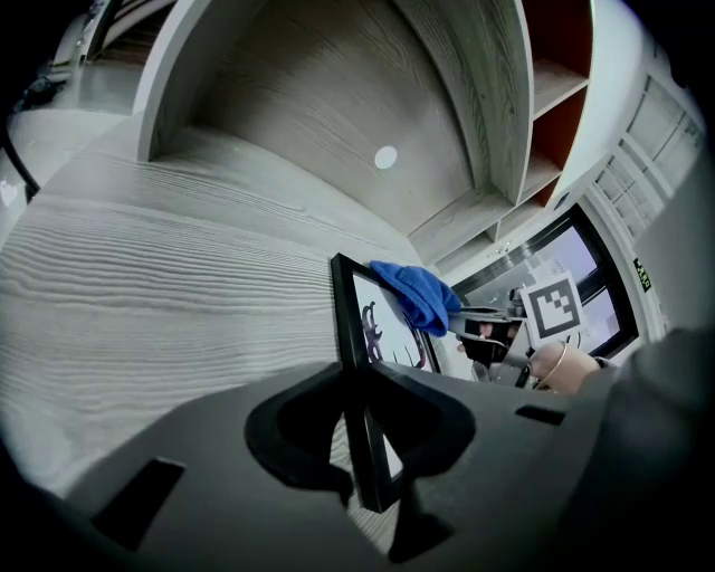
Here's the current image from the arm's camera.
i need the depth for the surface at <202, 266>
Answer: 0.076 meters
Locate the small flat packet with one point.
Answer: I'd need a view that shows the small flat packet, and this one doesn't.
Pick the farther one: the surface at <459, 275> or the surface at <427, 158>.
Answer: the surface at <459, 275>
